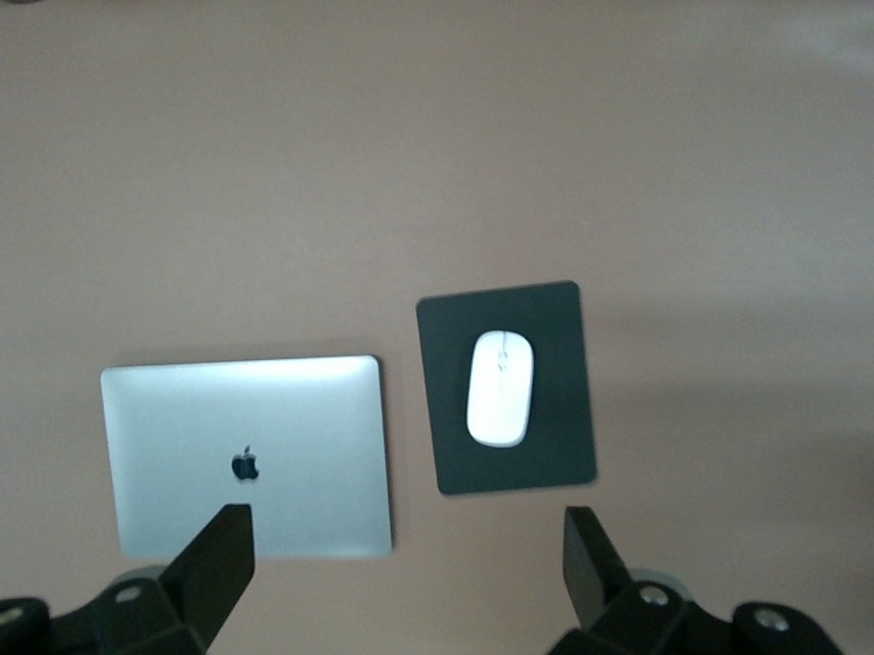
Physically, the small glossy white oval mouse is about 11.4 cm in length.
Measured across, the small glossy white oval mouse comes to 5.9 cm.
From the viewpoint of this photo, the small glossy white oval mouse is 52.2 cm away.
